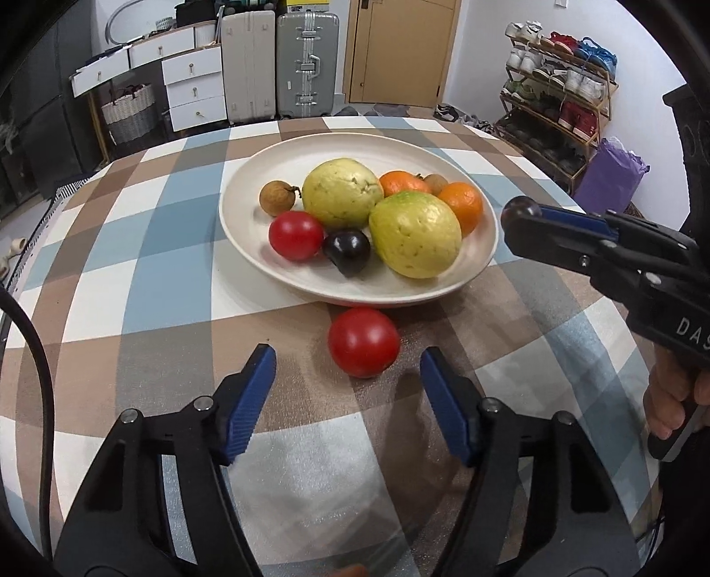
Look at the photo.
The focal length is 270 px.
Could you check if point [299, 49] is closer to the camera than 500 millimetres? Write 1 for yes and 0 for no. 0
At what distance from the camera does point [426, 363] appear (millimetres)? 106 millimetres
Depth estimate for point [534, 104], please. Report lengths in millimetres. 1072 millimetres
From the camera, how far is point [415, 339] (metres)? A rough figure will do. 0.14 metres
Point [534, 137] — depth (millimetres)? 1210 millimetres
